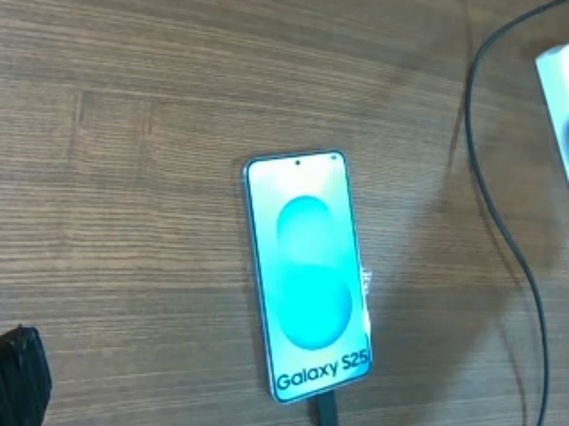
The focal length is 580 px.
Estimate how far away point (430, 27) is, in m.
0.44
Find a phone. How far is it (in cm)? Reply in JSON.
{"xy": [303, 226], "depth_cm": 36.1}
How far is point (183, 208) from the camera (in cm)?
33.1
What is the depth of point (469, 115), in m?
0.45
